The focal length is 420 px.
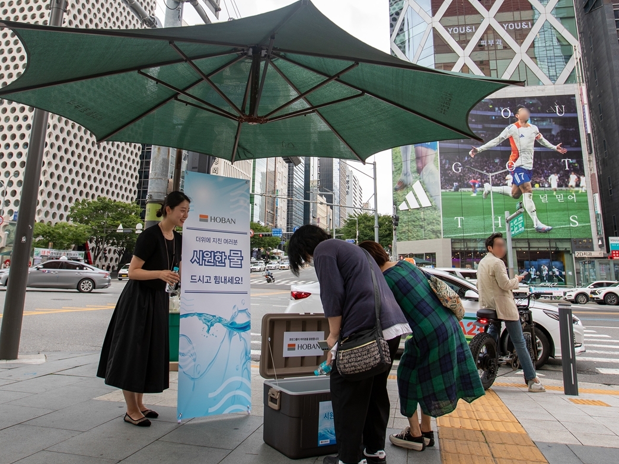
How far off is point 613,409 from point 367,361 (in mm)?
3649

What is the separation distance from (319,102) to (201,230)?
166 centimetres

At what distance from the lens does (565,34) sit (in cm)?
4731

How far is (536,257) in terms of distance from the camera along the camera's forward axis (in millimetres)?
43748

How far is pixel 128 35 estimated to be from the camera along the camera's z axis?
8.60 ft

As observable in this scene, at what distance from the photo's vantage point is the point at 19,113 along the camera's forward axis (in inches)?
2408

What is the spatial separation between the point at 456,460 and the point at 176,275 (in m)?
2.40

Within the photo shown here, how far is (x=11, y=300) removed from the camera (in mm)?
5637

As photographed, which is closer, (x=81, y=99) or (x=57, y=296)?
(x=81, y=99)

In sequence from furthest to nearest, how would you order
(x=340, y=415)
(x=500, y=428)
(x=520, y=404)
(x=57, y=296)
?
(x=57, y=296) > (x=520, y=404) > (x=500, y=428) > (x=340, y=415)

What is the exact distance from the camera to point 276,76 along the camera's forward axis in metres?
3.74

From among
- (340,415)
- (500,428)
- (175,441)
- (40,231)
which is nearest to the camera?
(340,415)

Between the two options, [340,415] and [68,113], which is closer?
[340,415]

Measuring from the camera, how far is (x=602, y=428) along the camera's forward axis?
3.59m

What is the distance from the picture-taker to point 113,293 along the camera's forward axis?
800 inches

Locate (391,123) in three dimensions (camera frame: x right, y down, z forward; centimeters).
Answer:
(79, -104, 402)

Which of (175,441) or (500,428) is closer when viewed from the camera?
(175,441)

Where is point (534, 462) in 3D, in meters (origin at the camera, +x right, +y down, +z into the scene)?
(1.52, 1.56, 2.78)

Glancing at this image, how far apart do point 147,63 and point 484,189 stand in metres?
47.1

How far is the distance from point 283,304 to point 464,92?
1387 cm

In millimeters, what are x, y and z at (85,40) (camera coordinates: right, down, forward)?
(-1432, -1226, 2713)

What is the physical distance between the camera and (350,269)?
2.55 m

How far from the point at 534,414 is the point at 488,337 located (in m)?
1.08
